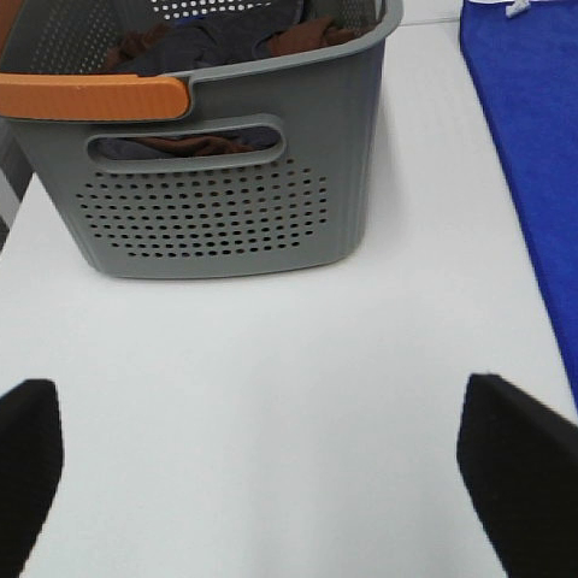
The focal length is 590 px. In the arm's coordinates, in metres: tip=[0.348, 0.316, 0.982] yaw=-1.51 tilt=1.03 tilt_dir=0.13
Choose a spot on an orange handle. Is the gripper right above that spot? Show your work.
Orange handle: at (70, 90)
Spot straight below the gripper: below the picture
Offset right in the picture ≈ -0.108 m
Offset up in the picture ≈ 0.220 m
Picture right, in the arm's axes = (cos(yaw), sin(yaw)) = (cos(-1.51), sin(-1.51)) = (0.061, -0.998)
Picture up, in the arm's axes = (-sin(yaw), cos(yaw)) = (0.998, 0.061)
Move = offset right × picture right + offset up × picture up = -0.108 × (0.061, -0.998) + 0.220 × (0.998, 0.061) = (0.213, 0.121) m
Goal = tip + move = (0.348, 0.316) + (0.213, 0.121) = (0.561, 0.437) m
Length of the move = √(0.213² + 0.121²) = 0.245 m
Lined up (within 0.02 m)? 0.245 ≥ 0.02, so no
